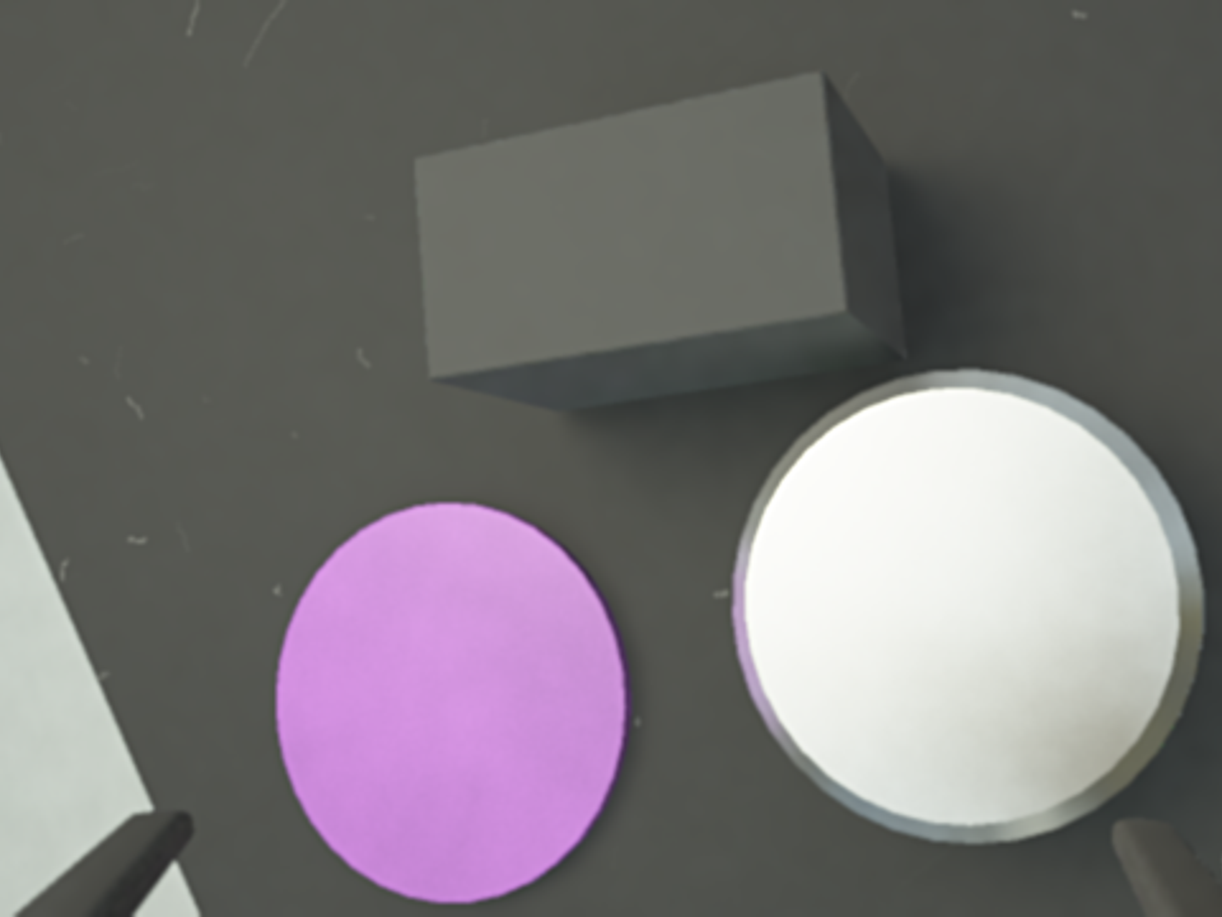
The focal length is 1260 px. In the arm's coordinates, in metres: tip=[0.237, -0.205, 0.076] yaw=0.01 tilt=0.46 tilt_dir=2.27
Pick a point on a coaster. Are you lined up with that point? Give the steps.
Coaster: pixel (454, 701)
Where the gripper would land: (852, 722)
Error right in the image ≈ -0.100 m
Error up in the image ≈ -0.004 m
Image right, in the arm's axes = (cos(yaw), sin(yaw)) = (cos(0.01), sin(0.01)) = (1.000, 0.010)
Image up, in the arm's axes = (-sin(yaw), cos(yaw)) = (-0.010, 1.000)
Move = error right × image right + error up × image up = -0.100 × (1.000, 0.010) + (-0.004) × (-0.010, 1.000) = (-0.100, -0.005) m
Goal = tip + move = (0.237, -0.205) + (-0.100, -0.005) = (0.137, -0.210) m
Length of the move = √((-0.100)² + (-0.005)²) = 0.100 m
Lined up (within 0.02 m)? 0.100 ≥ 0.02, so no
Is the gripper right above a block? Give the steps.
Block: pixel (660, 250)
Where the gripper would land: (852, 722)
Error right in the image ≈ -0.031 m
Error up in the image ≈ 0.084 m
Image right, in the arm's axes = (cos(yaw), sin(yaw)) = (cos(0.01), sin(0.01)) = (1.000, 0.010)
Image up, in the arm's axes = (-sin(yaw), cos(yaw)) = (-0.010, 1.000)
Move = error right × image right + error up × image up = -0.031 × (1.000, 0.010) + 0.084 × (-0.010, 1.000) = (-0.032, 0.084) m
Goal = tip + move = (0.237, -0.205) + (-0.032, 0.084) = (0.205, -0.121) m
Length of the move = √((-0.032)² + 0.084²) = 0.090 m
Lined up (within 0.02 m)? 0.090 ≥ 0.02, so no
